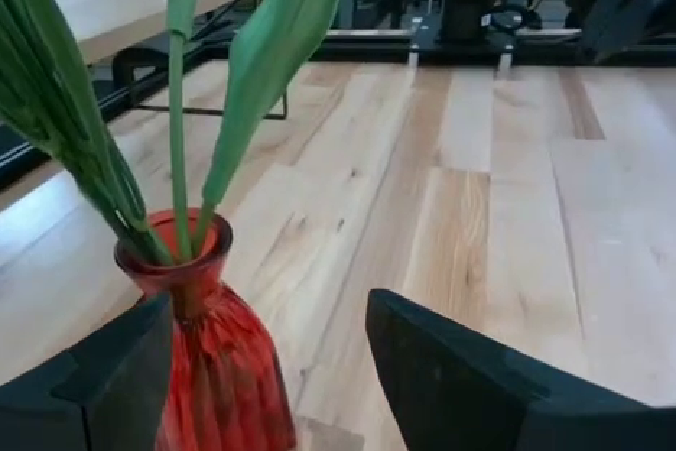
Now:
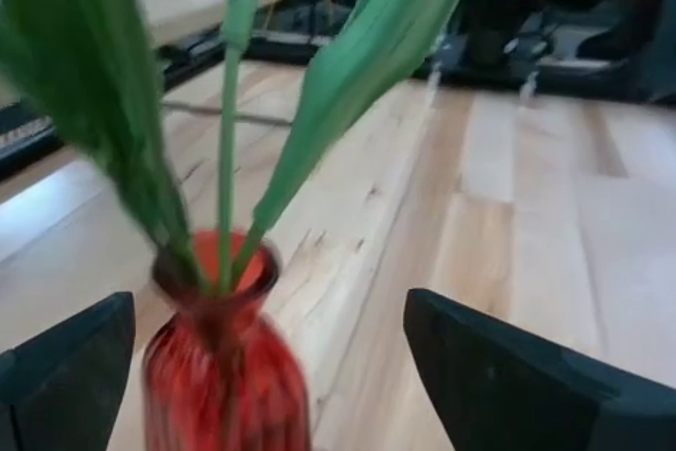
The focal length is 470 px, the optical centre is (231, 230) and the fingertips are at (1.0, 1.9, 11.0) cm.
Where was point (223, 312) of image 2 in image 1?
[184, 283]
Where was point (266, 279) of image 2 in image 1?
[220, 247]
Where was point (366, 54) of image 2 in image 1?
[268, 32]
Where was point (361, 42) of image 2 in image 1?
[264, 21]
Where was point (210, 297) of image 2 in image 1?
[170, 269]
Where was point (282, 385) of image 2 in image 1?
[252, 351]
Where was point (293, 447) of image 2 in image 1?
[270, 411]
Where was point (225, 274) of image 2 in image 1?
[184, 248]
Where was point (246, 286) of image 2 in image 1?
[202, 256]
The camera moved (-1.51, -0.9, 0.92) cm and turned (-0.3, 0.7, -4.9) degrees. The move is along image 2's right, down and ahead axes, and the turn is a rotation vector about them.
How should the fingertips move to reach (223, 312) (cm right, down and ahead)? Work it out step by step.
Match in image 1: (184, 283)
Lens distortion: small
Corrected for the turn = (184, 283) rotated by (0.3, -0.7, 4.9) degrees = (174, 276)
Parallax in x = 174 - 223 = -49 px
Pixels from centre = 174 - 231 = -57 px
Depth = (focal length * move right - pixels from centre * move ahead) / parallax = (470 * (-1.51) - (-57) * 0.92) / (-49) = (-709.7 - (-52.44)) / (-49) = -657.26 / (-49) = 13.4 cm
Right of the camera = (x - centre x) * depth / focal length = (223 - 231) * 13.4 / 470 = -0.2 cm
Down from the camera = (y - centre y) * depth / focal length = (312 - 230) * 13.4 / 470 = 2.3 cm
From the fingertips = (right, down, depth) - fingertips = (-0.2, 2.3, 13.4) - (1.0, 1.9, 11.0) = (-1.2, 0.4, 2.4) cm
Between the fingers? no
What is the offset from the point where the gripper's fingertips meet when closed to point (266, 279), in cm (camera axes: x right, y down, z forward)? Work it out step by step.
Match in image 1: (220, 247)
Lens distortion: small
Corrected for the turn = (220, 247) rotated by (0.3, -0.7, 4.9) degrees = (213, 243)
Parallax in x = 213 - 266 = -53 px
Pixels from centre = 213 - 231 = -18 px
Depth = (focal length * move right - pixels from centre * move ahead) / parallax = (470 * (-1.51) - (-18) * 0.92) / (-53) = (-709.7 - (-16.56)) / (-53) = -693.14 / (-53) = 13.1 cm
Right of the camera = (x - centre x) * depth / focal length = (266 - 231) * 13.1 / 470 = 1.0 cm
Down from the camera = (y - centre y) * depth / focal length = (279 - 230) * 13.1 / 470 = 1.4 cm
From the fingertips = (right, down, depth) - fingertips = (1.0, 1.4, 13.1) - (1.0, 1.9, 11.0) = (0.0, -0.5, 2.1) cm
Between the fingers? no
